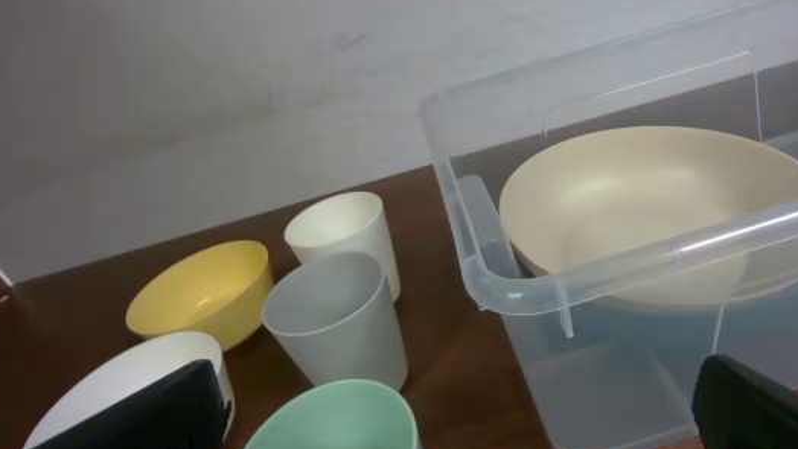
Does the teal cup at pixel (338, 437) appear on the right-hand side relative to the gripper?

no

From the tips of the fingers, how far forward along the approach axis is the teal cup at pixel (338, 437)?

Something like 9.1 cm.

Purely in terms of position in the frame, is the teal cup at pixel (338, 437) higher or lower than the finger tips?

In the frame, the teal cup at pixel (338, 437) appears lower than the finger tips.

